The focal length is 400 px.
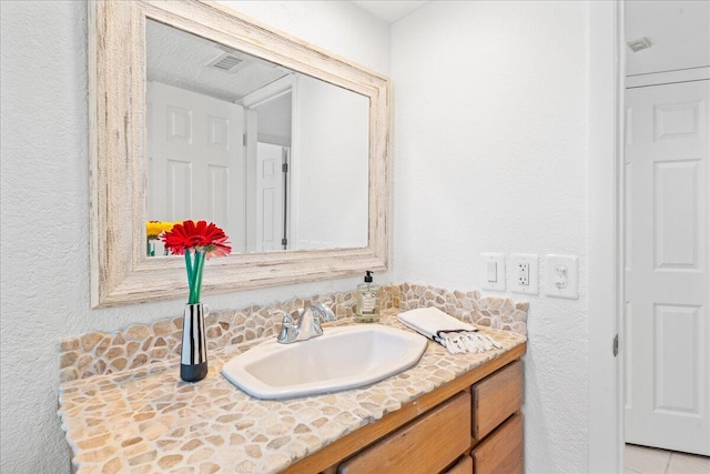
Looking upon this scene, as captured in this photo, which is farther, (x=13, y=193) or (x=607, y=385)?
(x=607, y=385)

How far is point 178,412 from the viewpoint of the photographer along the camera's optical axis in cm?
79

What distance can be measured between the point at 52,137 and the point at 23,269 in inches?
11.5

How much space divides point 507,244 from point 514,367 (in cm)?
41

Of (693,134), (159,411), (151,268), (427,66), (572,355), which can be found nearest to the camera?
(159,411)

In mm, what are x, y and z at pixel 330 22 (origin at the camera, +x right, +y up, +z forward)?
(-92, 792, 1473)

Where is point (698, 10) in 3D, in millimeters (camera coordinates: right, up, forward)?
(1406, 927, 1631)

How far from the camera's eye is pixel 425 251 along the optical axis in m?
1.62

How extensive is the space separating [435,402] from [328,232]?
749 millimetres

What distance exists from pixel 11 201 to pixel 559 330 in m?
1.49

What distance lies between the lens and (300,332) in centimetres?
121

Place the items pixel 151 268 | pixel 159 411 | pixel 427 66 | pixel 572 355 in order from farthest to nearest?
pixel 427 66, pixel 572 355, pixel 151 268, pixel 159 411

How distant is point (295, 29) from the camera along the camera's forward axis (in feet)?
4.43

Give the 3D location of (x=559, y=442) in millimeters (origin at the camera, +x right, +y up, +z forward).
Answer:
(657, -658, 1277)

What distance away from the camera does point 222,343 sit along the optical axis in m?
1.16

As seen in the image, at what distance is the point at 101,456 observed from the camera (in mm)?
637

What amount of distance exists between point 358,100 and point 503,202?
686mm

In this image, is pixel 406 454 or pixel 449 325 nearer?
pixel 406 454

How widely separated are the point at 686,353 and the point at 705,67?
59.2 inches

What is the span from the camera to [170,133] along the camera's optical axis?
3.50 feet

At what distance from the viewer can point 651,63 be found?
6.82 ft

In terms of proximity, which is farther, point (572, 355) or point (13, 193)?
point (572, 355)

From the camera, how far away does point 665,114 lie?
2156 mm
